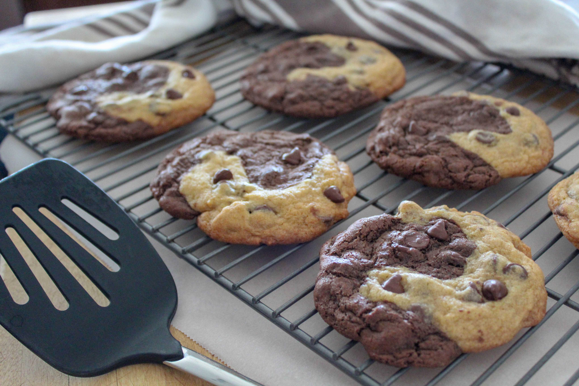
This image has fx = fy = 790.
Query: Determine whether point (570, 24) or the brownie cookie at (428, 284) is closer to the camera.
Result: The brownie cookie at (428, 284)
Query: Tell me by how much point (487, 3) is farther from the camera than point (431, 319).
Result: 15.9 cm
Query: Depth reading at point (370, 253)?
Result: 34.7 cm
